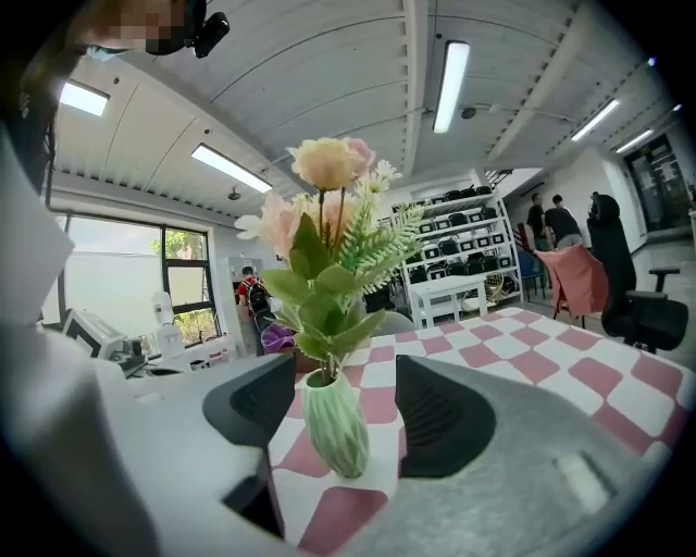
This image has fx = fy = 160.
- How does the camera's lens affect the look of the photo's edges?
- The wide fisheye view bends straight lines and leaves the corners dark.
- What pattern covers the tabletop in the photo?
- Pink and white checks
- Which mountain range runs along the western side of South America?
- The Andes run along the western side of South America.
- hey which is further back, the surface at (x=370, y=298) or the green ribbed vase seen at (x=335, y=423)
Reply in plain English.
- Comparing the green ribbed vase seen at (x=335, y=423) and the surface at (x=370, y=298), the more distant object is the surface at (x=370, y=298).
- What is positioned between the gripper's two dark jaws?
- A pale green vase with flowers in it is between the jaws.
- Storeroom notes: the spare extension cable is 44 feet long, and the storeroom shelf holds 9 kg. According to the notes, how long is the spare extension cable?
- The spare extension cable is 44 feet long.
